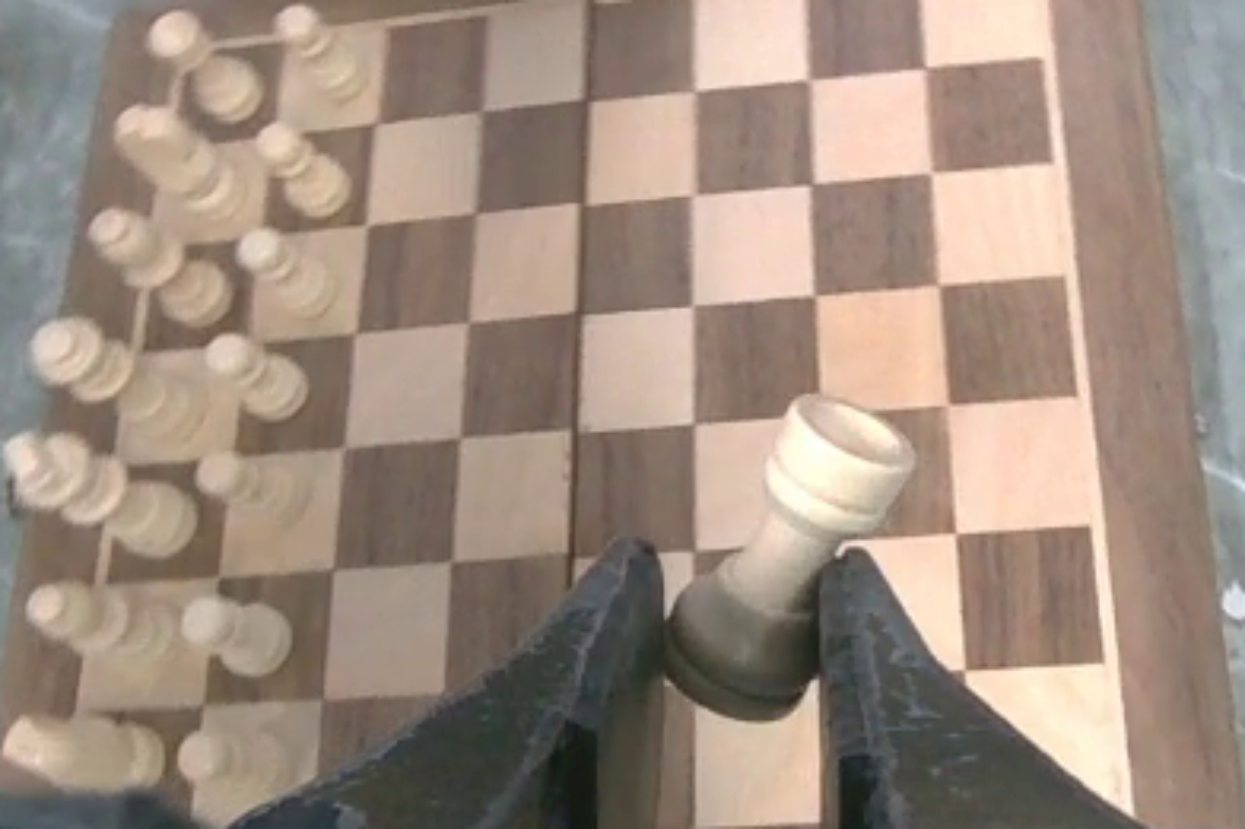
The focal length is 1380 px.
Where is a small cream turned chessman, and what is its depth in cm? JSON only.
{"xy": [843, 455], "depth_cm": 12.7}
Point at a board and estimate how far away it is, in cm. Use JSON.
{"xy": [757, 169], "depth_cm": 34.8}
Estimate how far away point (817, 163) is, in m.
0.347
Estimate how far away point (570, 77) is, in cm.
36.5
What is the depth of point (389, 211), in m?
0.359
